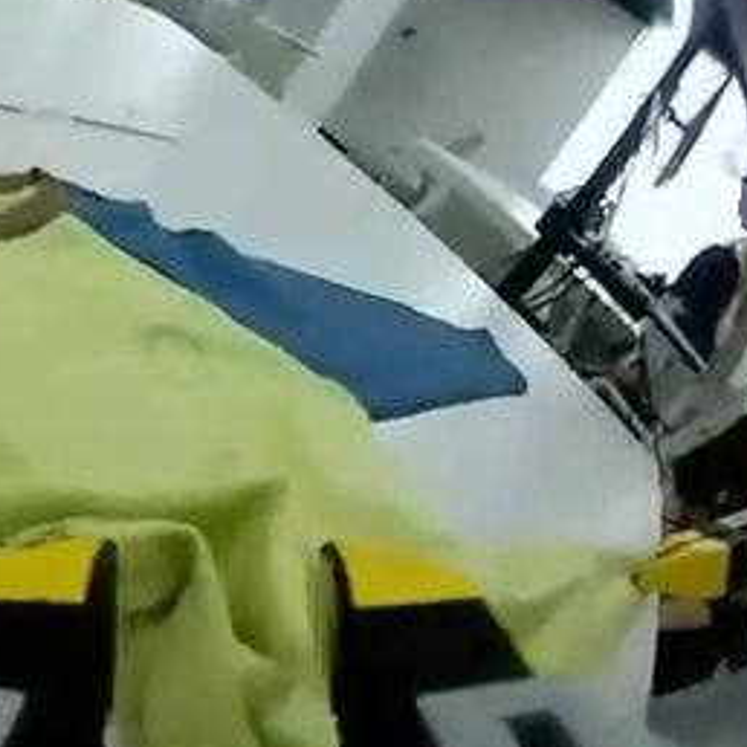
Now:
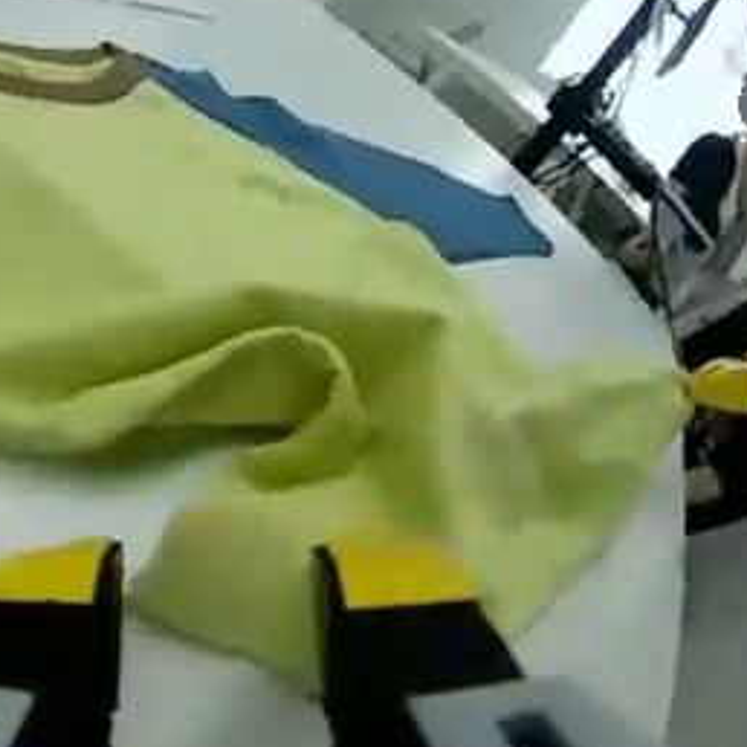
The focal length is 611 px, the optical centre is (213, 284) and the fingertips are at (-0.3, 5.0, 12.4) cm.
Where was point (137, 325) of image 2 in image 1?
out of view
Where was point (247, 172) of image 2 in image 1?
[156, 321]
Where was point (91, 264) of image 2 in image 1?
out of view
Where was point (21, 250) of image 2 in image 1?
out of view
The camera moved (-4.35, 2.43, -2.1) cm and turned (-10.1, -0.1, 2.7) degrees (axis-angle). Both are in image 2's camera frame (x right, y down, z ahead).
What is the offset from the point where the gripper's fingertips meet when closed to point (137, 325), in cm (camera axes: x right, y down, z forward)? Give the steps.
Match in image 1: out of view, so can't triangulate
Depth by eye ≈ 16.7 cm
Right of the camera = (x − centre x) × depth / focal length = (137 − 213) × 16.7 / 611 = -2.1 cm
Down from the camera = (y − centre y) × depth / focal length = (325 − 284) × 16.7 / 611 = 1.1 cm
Offset = (right, down, depth) − fingertips = (-2.1, 1.1, 16.7) − (-0.3, 5.0, 12.4) = (-1.8, -3.9, 4.3) cm
If I closed now, would that point be between the fingertips? no
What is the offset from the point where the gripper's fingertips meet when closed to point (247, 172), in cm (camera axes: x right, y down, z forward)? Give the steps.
Match in image 1: (156, 321)
Lens distortion: small
Corrected for the turn = (156, 321) rotated by (10.1, 0.1, -2.7) degrees = (156, 216)
Parallax in x = 156 − 247 = -91 px
Pixels from centre = 156 − 213 = -57 px
Depth = (focal length × move right − pixels from centre × move ahead) / parallax = (611 × (-4.35) − (-57) × (-2.1)) / (-91) = (-2657.85 − 119.7) / (-91) = -2777.55 / (-91) = 30.5 cm
Right of the camera = (x − centre x) × depth / focal length = (247 − 213) × 30.5 / 611 = 1.7 cm
Down from the camera = (y − centre y) × depth / focal length = (172 − 284) × 30.5 / 611 = -5.6 cm
Offset = (right, down, depth) − fingertips = (1.7, -5.6, 30.5) − (-0.3, 5.0, 12.4) = (2.0, -10.6, 18.1) cm
If I closed now, would that point be between the fingertips? no
